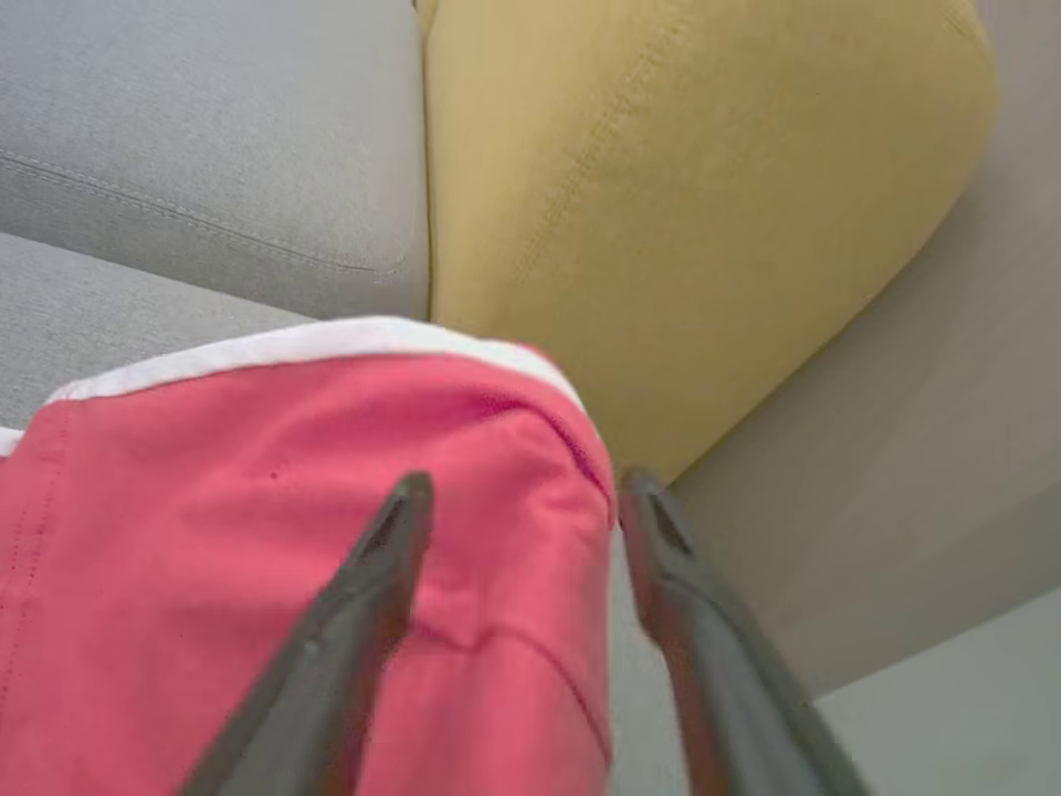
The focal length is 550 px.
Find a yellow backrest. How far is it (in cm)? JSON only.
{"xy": [670, 176], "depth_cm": 34.0}
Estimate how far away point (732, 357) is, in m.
0.453
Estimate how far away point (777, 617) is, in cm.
48.5
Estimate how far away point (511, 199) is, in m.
0.406
